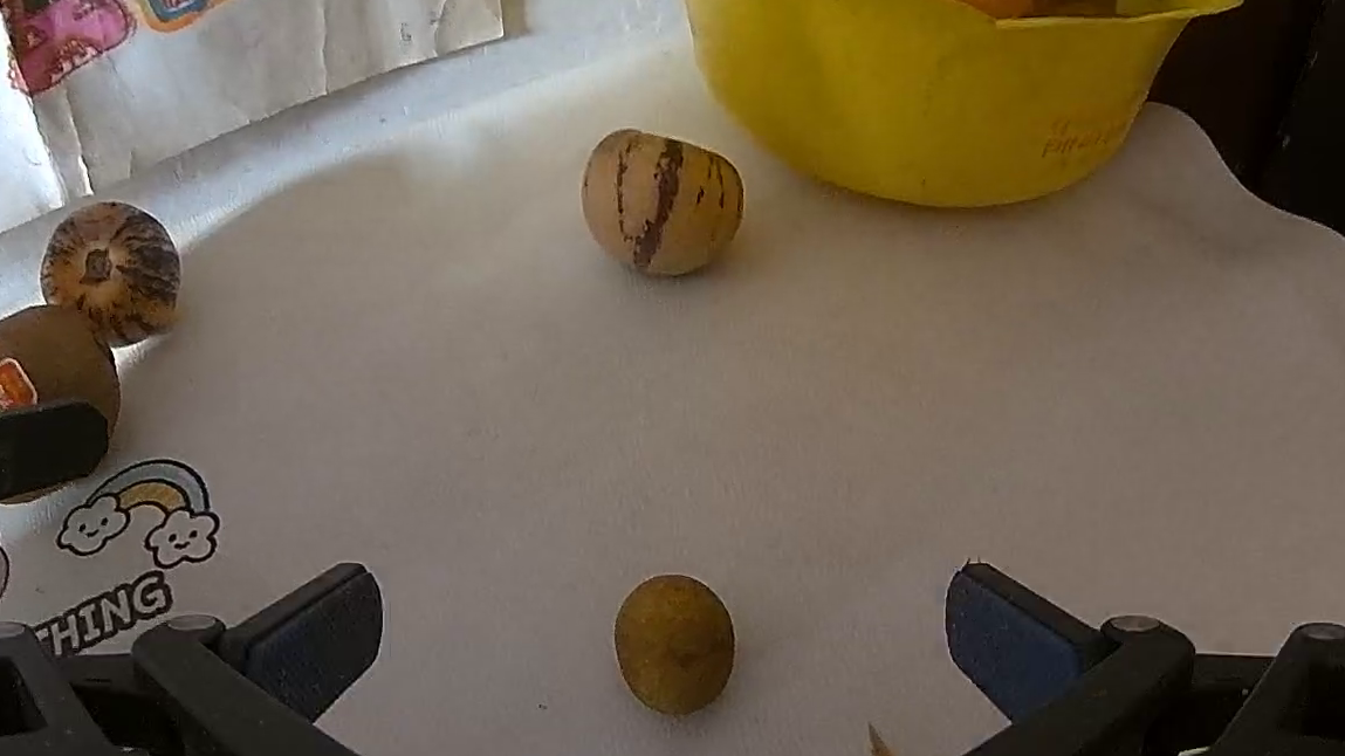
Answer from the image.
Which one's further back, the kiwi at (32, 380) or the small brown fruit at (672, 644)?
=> As for the kiwi at (32, 380) and the small brown fruit at (672, 644), the farther away is the kiwi.
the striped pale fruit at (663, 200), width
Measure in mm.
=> The real width of the striped pale fruit at (663, 200) is roughly 49 millimeters.
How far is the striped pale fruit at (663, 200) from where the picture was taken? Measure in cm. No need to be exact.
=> The distance from the camera to the striped pale fruit at (663, 200) is 25 centimeters.
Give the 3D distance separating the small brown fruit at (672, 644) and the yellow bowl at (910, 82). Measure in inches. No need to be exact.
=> From the small brown fruit at (672, 644) to the yellow bowl at (910, 82) it is 6 inches.
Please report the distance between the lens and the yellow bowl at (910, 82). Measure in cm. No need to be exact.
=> In this image, the depth of the yellow bowl at (910, 82) is roughly 23 centimeters.
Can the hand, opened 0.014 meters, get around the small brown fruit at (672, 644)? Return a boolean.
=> false
